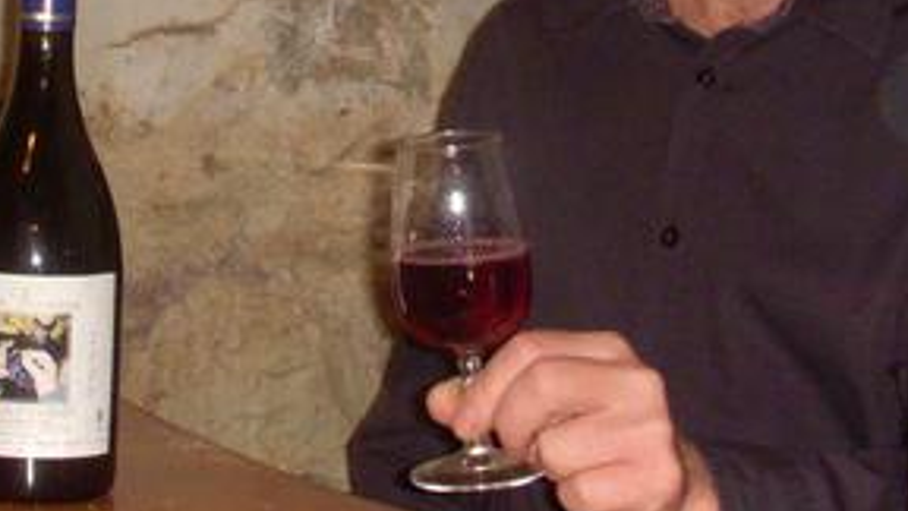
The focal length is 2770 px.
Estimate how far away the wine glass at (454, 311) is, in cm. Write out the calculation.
Edge pixels: (451, 129), (467, 496)
Physical span ≈ 17.1 cm
Span in pixels = √((467 − 451)² + (496 − 129)²) = 367 px
Depth = focal length × physical span / span in pixels = 2770 × 17.1 / 367 = 129.1 cm
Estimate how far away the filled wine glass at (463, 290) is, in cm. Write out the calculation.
Edge pixels: (450, 129), (464, 497)
Physical span ≈ 17.1 cm
Span in pixels = √((464 − 450)² + (497 − 129)²) = 368 px
Depth = focal length × physical span / span in pixels = 2770 × 17.1 / 368 = 128.7 cm
